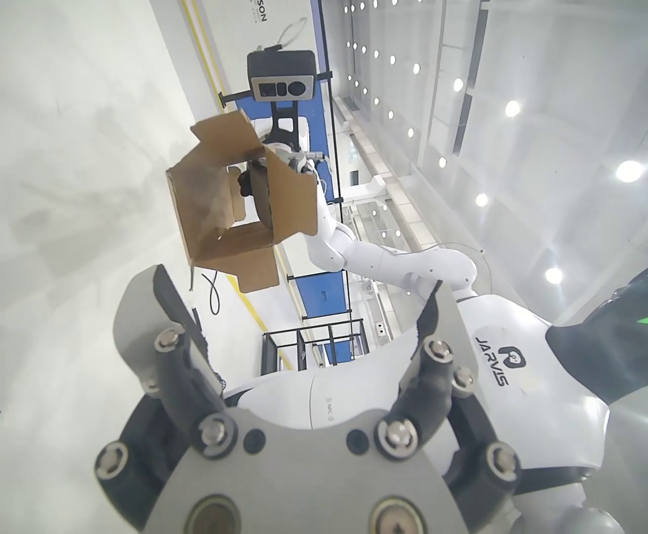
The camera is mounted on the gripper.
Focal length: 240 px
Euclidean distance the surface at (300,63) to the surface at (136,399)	39 centimetres.
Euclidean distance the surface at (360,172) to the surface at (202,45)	485 centimetres.
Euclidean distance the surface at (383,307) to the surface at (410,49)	545 centimetres.
